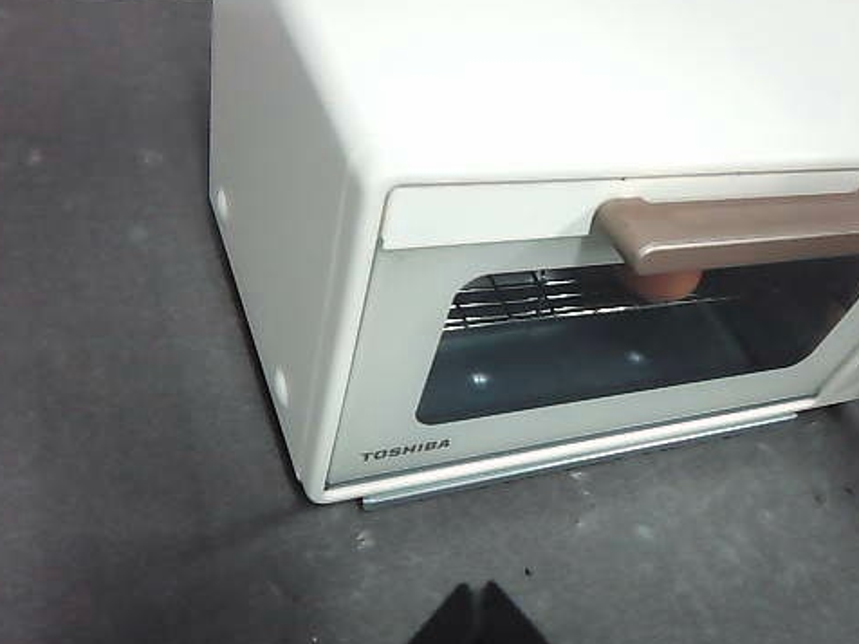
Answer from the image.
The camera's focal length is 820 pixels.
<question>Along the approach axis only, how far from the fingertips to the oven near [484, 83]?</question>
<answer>Approx. 177 mm.</answer>
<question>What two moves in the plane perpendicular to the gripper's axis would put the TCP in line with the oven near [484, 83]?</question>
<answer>Right by 1 mm, up by 76 mm.</answer>
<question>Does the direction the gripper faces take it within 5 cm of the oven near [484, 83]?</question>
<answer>No</answer>
